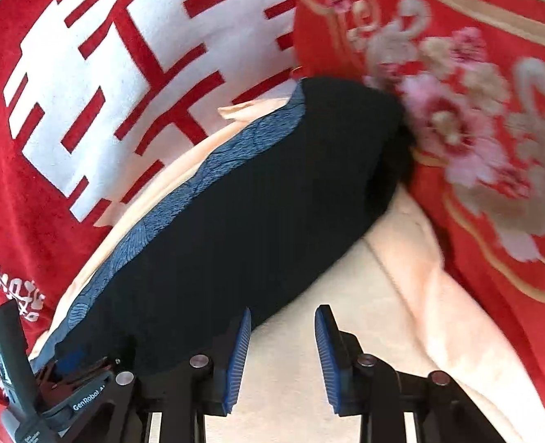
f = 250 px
(1) Point (376, 222): more than 0.11 m from the lens or not?
[A] No
[B] Yes
Solution: [B]
(2) I need to know: is point (208, 420) over 0.36 m from the camera?
[A] Yes
[B] No
Solution: [B]
(3) the depth at point (260, 317)?
[A] 0.17 m
[B] 0.31 m
Solution: [A]
(4) What's the range from the camera to point (338, 302)?
[A] 0.33 m
[B] 0.16 m
Solution: [B]
(5) Let me know the depth of point (127, 382).
[A] 0.03 m
[B] 0.19 m
[C] 0.06 m
[D] 0.11 m
Solution: [C]
(6) Give the depth of point (419, 217) relative to the camera.
[A] 0.16 m
[B] 0.10 m
[C] 0.06 m
Solution: [A]
(7) What's the distance between point (208, 420) and point (338, 302)?
[A] 0.15 m
[B] 0.22 m
Solution: [A]
